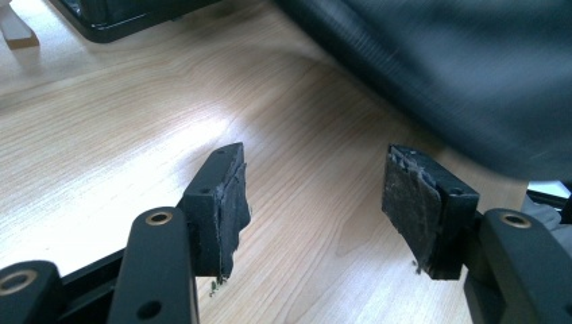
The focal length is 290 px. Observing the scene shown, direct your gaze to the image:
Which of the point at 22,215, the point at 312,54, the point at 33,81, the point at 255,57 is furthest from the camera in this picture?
the point at 312,54

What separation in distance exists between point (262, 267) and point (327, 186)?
8.0 cm

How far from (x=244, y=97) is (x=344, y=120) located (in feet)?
0.304

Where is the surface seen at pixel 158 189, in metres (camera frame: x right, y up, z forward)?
(-0.080, -0.017, 0.183)

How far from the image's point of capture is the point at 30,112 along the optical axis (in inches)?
6.85

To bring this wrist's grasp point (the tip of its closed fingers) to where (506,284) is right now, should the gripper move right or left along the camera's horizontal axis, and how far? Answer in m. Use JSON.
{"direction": "right", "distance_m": 0.033}

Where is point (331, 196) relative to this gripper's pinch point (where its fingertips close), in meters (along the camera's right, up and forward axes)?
(0.025, -0.019, 0.114)

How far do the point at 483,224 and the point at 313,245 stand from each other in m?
0.147

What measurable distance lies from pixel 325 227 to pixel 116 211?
137 millimetres

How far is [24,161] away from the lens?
16.3 cm

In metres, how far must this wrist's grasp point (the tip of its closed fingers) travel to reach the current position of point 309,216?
0.106

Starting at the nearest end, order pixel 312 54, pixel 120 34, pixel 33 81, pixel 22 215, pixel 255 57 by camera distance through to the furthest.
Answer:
pixel 22 215, pixel 33 81, pixel 120 34, pixel 255 57, pixel 312 54

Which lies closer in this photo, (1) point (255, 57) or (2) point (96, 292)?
(2) point (96, 292)

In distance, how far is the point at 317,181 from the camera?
0.752 ft

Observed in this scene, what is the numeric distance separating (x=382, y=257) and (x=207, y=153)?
0.152 meters

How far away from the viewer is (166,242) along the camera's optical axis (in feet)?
0.202

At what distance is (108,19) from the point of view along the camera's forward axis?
204 millimetres

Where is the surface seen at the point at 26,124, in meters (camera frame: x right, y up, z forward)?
(-0.153, 0.022, 0.171)

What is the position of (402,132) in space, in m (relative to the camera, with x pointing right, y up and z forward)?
(0.115, 0.029, 0.288)

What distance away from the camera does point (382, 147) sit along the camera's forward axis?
0.269 metres

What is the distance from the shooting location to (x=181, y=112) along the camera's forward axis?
21.0cm

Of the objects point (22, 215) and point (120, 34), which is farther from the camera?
point (120, 34)

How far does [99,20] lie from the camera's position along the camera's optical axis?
0.200 meters

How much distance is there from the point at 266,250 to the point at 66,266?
109 millimetres

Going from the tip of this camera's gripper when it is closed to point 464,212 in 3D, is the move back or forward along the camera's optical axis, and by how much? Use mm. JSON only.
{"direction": "back", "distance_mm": 42}

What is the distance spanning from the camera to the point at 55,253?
0.497 feet
